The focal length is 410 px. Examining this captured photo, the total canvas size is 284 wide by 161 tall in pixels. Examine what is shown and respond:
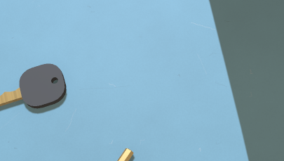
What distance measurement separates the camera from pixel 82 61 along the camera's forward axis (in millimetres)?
252

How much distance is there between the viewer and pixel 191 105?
23.2 centimetres

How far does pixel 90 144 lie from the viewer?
0.229 m

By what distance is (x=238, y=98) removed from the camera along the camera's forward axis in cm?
23.1

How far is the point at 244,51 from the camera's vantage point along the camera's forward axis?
0.798 ft
